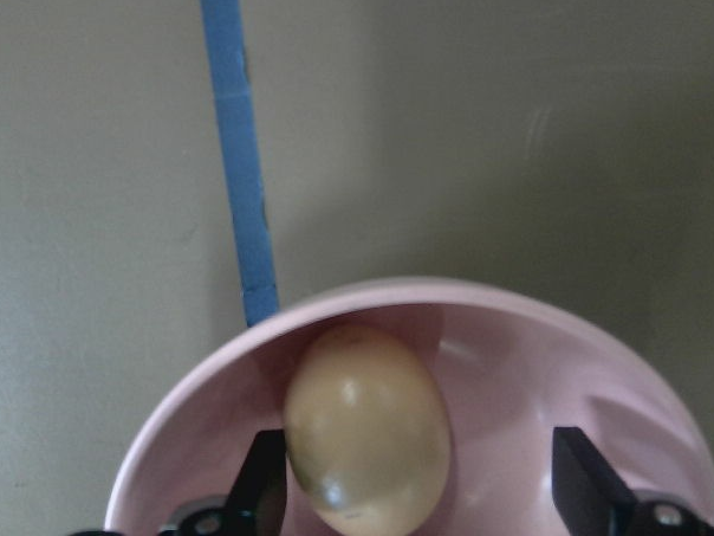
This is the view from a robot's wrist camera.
Along the camera's viewing axis, the egg at [365, 418] is 0.13 meters out.
The lateral correction needed for the egg at [365, 418] is to the left.
According to the wrist camera, the egg at [365, 418] sits relative to the claw's center line at 0.02 meters up.
